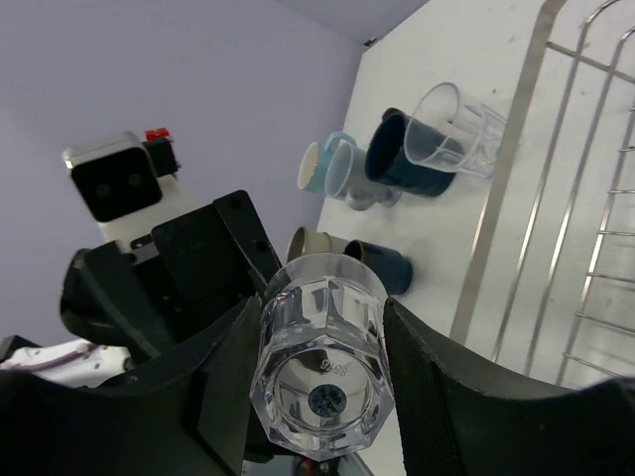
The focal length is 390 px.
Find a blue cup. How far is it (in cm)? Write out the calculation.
Location: (318, 156)
Edges: (303, 190), (340, 132)
Span in the image = √((340 - 303)² + (190 - 132)²) = 69 px
True span ≈ 10.8 cm
Depth = focal length · true span / span in the image = 390 · 10.8 / 69 = 61.0 cm
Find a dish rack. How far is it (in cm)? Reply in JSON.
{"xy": [563, 304], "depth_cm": 30.5}
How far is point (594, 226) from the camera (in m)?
0.30
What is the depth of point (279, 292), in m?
0.15
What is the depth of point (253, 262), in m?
0.21
